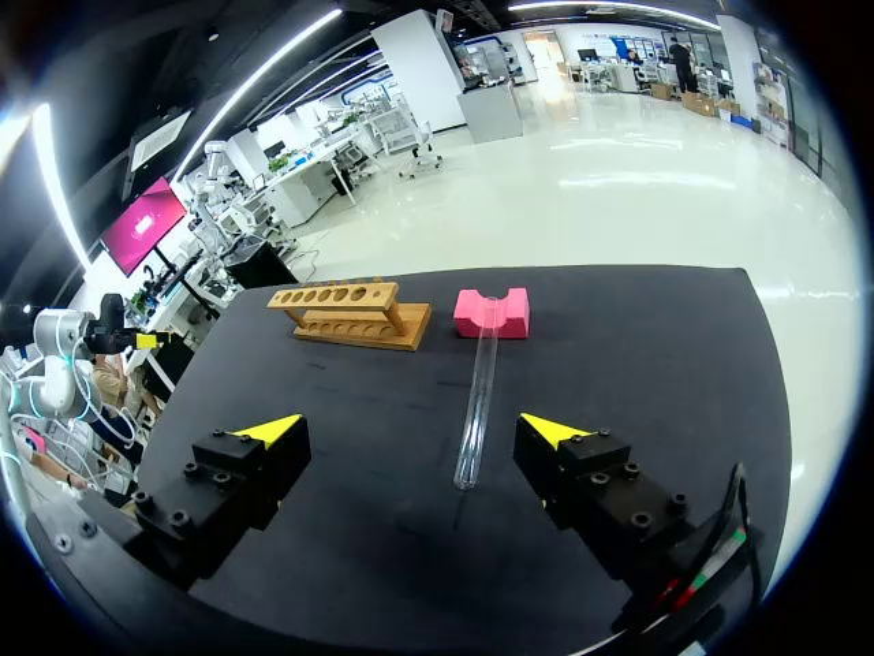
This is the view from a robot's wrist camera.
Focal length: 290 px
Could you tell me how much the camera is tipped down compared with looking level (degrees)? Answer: Approx. 46 degrees
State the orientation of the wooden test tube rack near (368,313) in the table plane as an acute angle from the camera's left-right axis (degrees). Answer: Approx. 16 degrees
